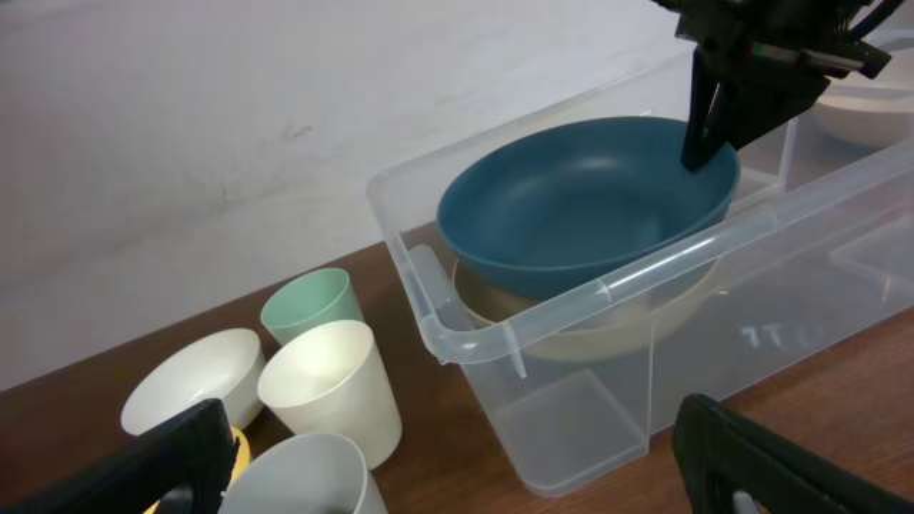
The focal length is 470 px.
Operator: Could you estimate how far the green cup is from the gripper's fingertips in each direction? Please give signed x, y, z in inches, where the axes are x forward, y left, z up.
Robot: (12.1, 4.8, 0.0)
